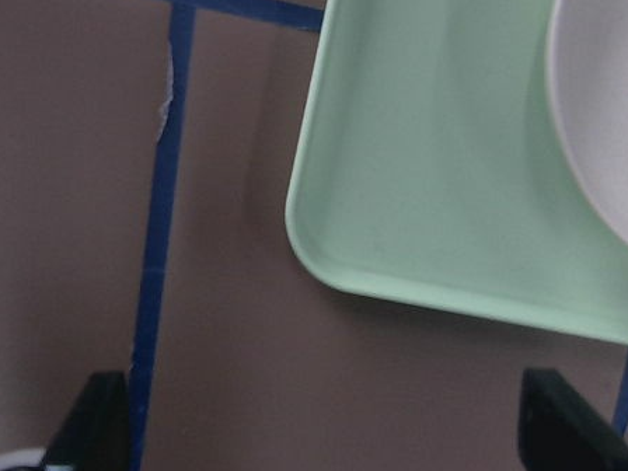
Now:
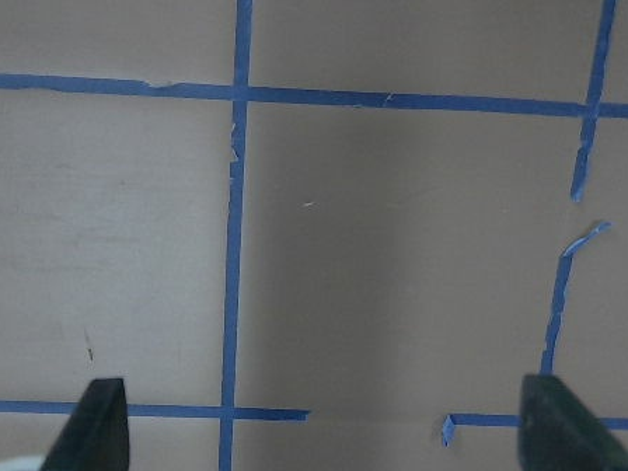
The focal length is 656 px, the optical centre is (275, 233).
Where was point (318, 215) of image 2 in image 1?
out of view
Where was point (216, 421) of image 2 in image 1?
out of view
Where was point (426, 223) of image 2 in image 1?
out of view
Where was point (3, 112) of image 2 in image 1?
out of view
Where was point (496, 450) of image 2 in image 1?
out of view
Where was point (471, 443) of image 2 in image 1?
out of view
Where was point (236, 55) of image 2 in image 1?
out of view
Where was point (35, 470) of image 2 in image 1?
on the gripper
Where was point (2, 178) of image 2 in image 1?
out of view
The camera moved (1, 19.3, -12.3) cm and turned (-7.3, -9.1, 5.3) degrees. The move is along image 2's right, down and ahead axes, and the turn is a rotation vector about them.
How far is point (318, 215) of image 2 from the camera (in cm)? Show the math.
In image 1: out of view, so can't triangulate
Estimated depth ≈ 46.1 cm
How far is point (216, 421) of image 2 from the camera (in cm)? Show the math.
In image 1: out of view, so can't triangulate
Estimated depth ≈ 49.9 cm
